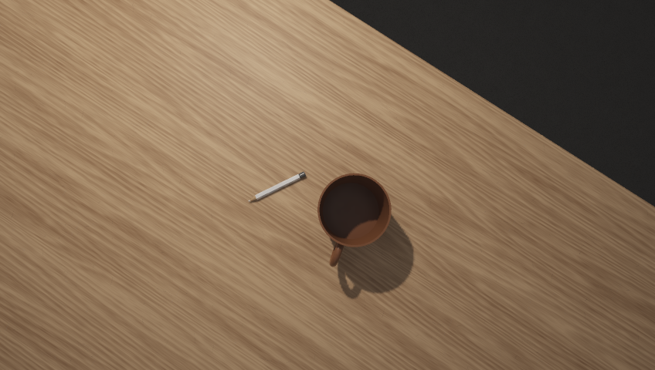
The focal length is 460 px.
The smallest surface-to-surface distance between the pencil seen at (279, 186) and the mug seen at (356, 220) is 4.0cm.
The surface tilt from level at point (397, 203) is 0 degrees.
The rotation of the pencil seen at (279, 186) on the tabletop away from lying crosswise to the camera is 26 degrees.
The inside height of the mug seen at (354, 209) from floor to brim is 9.4cm.
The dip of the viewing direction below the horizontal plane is 86 degrees.
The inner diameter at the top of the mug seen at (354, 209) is 9.0cm.
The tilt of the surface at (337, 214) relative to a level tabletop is 0 degrees.
